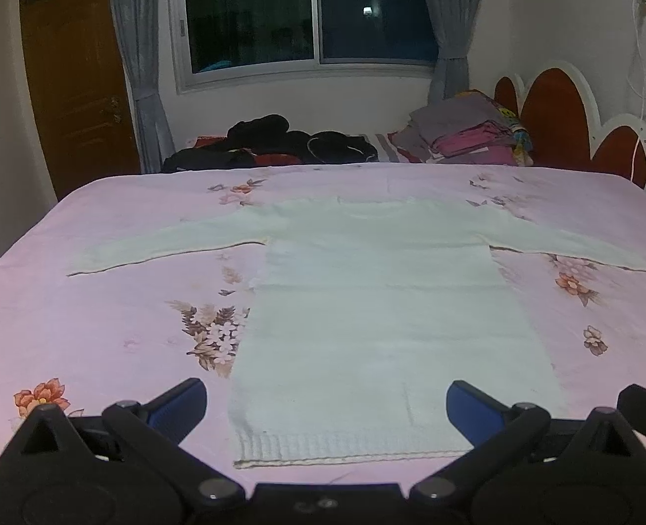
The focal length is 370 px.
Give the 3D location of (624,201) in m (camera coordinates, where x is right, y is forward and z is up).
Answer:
(0.849, 0.771, 0.196)

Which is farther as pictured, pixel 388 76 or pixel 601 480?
pixel 388 76

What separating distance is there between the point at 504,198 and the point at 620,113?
969mm

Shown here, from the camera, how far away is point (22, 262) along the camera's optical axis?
0.576m

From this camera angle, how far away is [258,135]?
178.0 centimetres

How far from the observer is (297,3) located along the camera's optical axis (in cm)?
186.2

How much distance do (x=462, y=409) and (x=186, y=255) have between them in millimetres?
564

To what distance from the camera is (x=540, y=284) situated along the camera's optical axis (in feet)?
1.659

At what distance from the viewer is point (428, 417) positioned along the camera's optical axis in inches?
13.03

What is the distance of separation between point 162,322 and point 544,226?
715 millimetres

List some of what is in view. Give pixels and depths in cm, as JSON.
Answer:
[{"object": "pink floral bedsheet", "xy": [90, 316], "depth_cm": 46.0}, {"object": "pale long-sleeved sweater", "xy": [377, 316], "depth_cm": 46.0}]

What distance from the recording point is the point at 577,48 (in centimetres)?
122.0

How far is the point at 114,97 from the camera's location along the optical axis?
199.3 centimetres

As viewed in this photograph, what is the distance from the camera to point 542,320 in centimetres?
43.7

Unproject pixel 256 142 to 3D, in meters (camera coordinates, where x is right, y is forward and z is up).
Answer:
(-0.331, 1.760, 0.604)

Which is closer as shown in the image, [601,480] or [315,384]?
[601,480]

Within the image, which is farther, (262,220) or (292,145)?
(292,145)

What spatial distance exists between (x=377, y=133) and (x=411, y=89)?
14.71 inches
